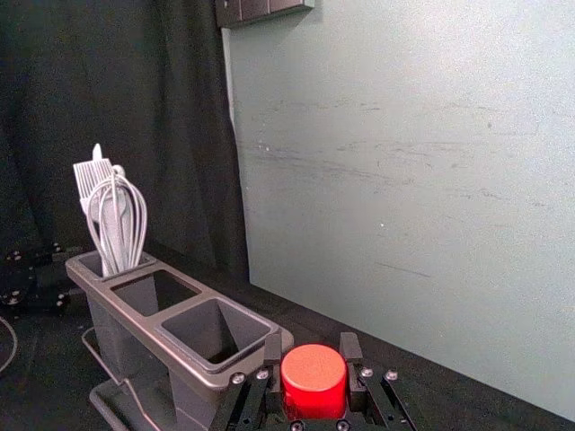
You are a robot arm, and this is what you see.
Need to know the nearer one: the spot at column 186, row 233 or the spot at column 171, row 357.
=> The spot at column 171, row 357.
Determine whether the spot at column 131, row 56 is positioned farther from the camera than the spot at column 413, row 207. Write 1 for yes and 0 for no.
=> 1
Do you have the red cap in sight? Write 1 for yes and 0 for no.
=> 1
